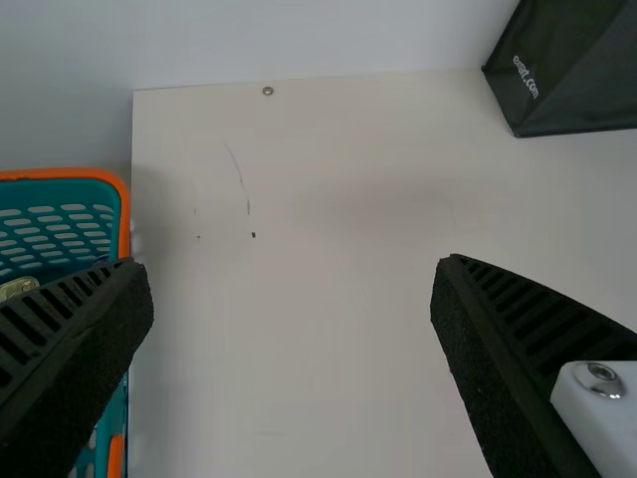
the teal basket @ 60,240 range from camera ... 47.1 cm
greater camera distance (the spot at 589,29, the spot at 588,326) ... The spot at 589,29
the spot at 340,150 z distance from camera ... 48.0 cm
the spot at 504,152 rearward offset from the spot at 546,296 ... 41.3 cm
